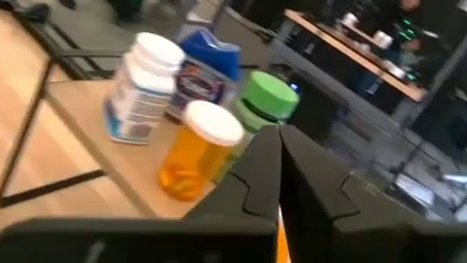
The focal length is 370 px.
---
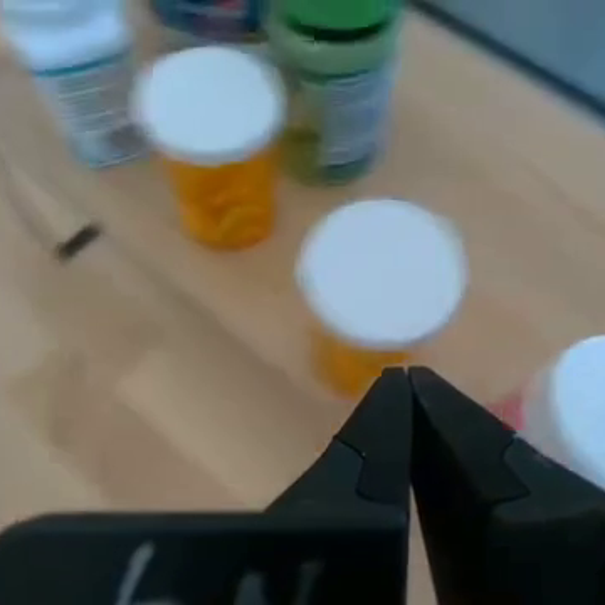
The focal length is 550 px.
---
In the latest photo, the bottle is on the left.
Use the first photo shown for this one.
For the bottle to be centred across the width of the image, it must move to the right.
